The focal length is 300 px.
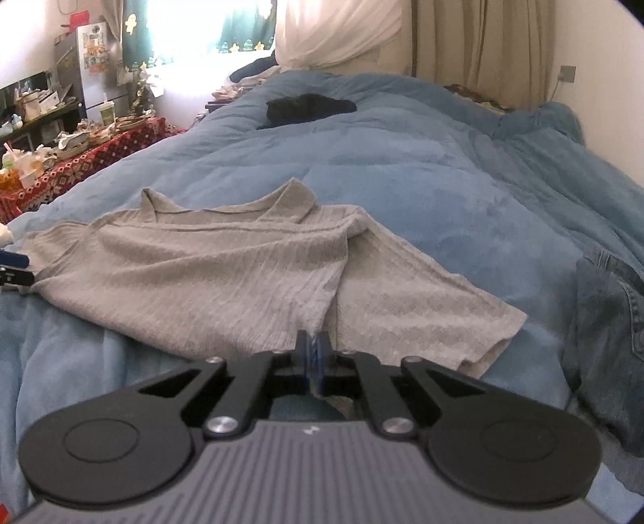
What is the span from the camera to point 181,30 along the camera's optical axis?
61.34 inches

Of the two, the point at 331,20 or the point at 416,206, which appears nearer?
the point at 416,206

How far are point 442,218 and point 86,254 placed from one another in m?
0.45

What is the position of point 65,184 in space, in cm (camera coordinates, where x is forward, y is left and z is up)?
(95.3, 109.3, 36.7)

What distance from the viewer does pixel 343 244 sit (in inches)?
9.86

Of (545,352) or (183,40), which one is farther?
(183,40)

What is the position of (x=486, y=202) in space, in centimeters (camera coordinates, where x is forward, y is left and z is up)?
(31.7, -21.6, 8.0)

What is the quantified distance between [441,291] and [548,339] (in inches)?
4.33

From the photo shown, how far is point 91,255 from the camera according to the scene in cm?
32.5

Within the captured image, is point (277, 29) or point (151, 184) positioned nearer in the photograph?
point (151, 184)

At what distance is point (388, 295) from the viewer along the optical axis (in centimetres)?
21.2

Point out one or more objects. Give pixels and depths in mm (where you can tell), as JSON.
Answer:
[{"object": "jeans", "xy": [604, 343]}, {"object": "small black garment", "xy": [310, 107], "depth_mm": 986}]

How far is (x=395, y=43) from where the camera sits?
49.25 inches

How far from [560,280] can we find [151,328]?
391 millimetres

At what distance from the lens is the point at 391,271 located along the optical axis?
0.24 m

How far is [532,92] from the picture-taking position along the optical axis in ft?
3.51

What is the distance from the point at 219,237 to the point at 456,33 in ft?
5.38

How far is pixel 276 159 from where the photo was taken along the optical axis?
555 millimetres
